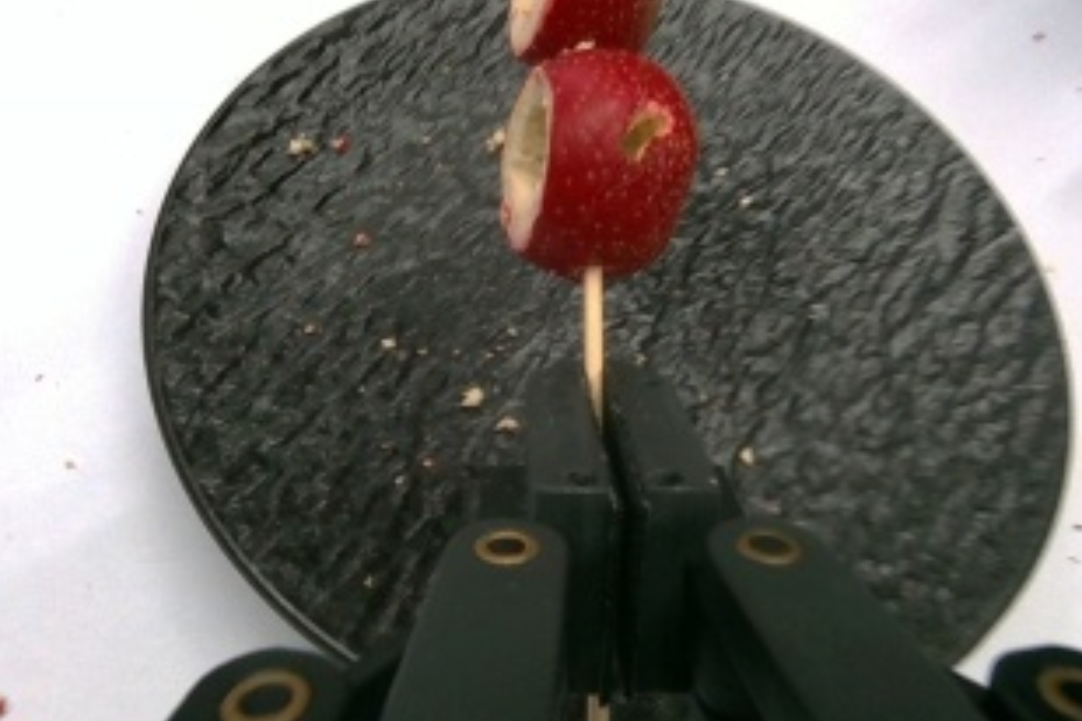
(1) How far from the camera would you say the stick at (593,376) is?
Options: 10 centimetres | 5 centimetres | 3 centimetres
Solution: 10 centimetres
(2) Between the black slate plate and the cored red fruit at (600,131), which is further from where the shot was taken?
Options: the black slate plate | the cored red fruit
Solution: the black slate plate
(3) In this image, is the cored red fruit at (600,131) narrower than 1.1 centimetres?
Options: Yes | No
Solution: No
